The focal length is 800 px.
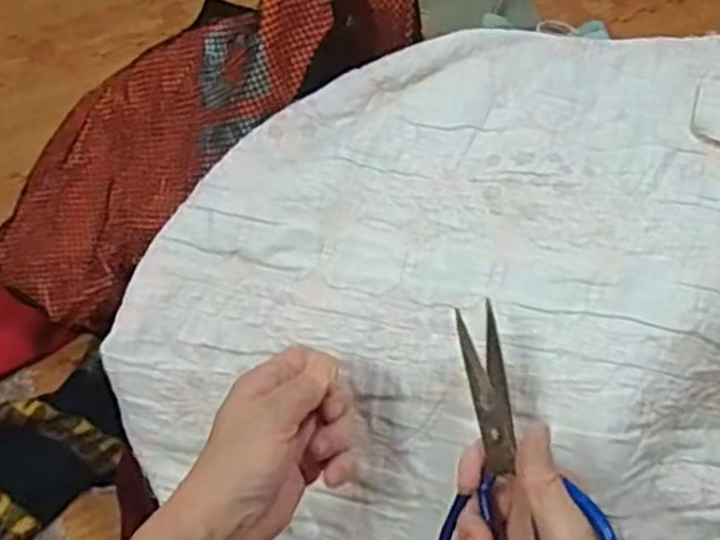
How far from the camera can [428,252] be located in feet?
1.843

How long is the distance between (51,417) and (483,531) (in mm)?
464

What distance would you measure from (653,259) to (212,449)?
29.6cm

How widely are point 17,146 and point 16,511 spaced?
487 mm

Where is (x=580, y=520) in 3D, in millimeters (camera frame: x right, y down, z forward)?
(112, 126, 417)

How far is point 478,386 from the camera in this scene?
0.478 m

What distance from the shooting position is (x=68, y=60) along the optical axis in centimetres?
112.0

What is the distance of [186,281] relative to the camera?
1.971 feet

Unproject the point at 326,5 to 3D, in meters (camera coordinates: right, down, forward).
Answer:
(-0.027, -0.218, 0.641)

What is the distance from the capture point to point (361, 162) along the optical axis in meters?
0.599

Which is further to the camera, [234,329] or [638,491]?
[234,329]

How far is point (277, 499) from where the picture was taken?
45.5cm

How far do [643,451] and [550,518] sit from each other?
11.8 centimetres

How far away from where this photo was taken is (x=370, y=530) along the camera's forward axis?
0.556 meters

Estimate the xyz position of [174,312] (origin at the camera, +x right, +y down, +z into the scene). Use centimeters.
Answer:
(-13.6, 3.0, 59.4)

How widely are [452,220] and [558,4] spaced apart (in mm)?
694

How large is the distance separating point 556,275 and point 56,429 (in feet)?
1.612

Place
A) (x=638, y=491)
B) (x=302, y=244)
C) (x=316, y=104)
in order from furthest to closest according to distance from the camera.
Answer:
1. (x=316, y=104)
2. (x=302, y=244)
3. (x=638, y=491)

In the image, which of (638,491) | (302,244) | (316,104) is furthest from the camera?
(316,104)

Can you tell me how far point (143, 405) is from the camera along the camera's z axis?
592 millimetres

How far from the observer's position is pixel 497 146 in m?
0.580

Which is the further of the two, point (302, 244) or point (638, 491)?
point (302, 244)
